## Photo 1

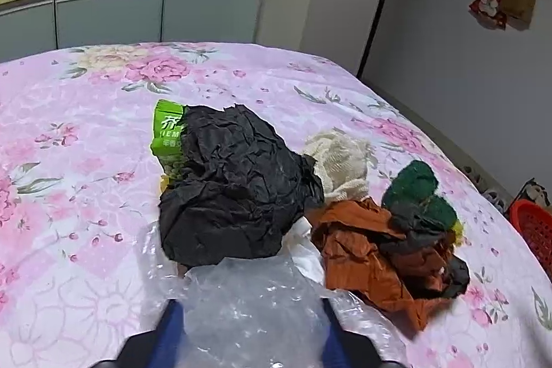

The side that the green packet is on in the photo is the left.
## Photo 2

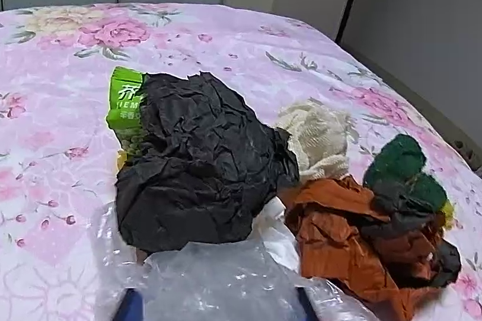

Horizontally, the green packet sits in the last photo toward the left.
